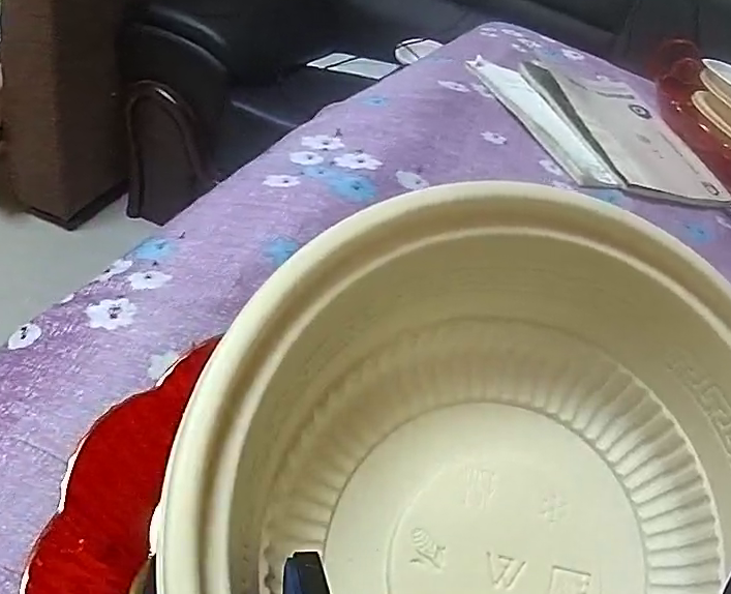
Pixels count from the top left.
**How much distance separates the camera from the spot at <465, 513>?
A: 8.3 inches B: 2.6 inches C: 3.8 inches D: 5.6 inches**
D

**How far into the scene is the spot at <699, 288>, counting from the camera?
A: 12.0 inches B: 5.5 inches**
B

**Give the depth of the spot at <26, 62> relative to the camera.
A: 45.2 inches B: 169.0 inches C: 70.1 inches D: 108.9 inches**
A

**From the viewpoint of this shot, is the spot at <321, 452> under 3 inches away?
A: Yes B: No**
B

